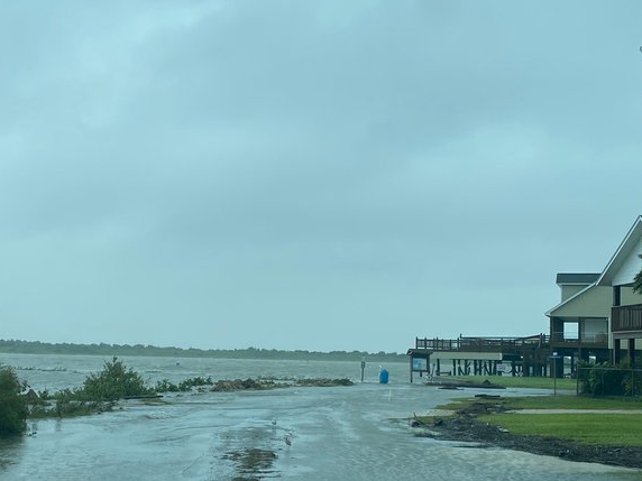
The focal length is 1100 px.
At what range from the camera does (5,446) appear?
22.6 metres

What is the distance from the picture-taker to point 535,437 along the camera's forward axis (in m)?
23.9

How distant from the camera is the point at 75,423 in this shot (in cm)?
3056

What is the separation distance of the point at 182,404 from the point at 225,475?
26.9 meters

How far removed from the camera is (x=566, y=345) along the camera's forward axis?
223 ft

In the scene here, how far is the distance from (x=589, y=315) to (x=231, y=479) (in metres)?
52.2

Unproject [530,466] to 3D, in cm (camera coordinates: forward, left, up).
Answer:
(1802, -343, -372)

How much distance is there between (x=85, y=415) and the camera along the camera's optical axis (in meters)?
34.5

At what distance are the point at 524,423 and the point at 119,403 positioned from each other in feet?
66.4

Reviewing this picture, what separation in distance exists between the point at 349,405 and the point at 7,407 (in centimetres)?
1823

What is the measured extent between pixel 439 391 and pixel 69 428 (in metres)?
32.2

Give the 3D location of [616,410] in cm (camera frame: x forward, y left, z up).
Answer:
(3536, -946, -548)

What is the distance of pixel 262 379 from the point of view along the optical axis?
78.9 meters

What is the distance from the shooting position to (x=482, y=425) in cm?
2805

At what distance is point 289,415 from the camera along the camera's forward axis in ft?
111

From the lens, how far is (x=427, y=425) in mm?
28691

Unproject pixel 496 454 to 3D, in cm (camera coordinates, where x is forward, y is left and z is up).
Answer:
(2030, -324, -397)
